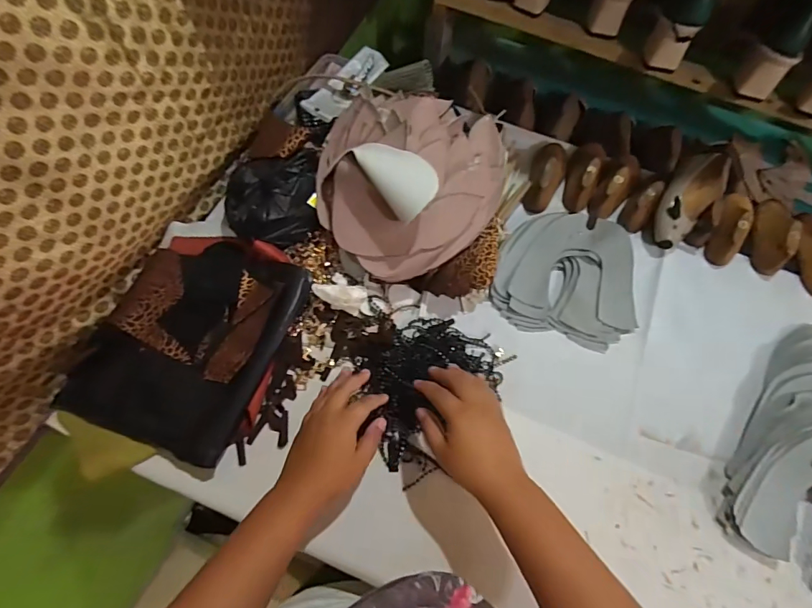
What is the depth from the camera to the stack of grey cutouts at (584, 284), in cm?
58.5
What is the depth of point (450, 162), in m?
0.479
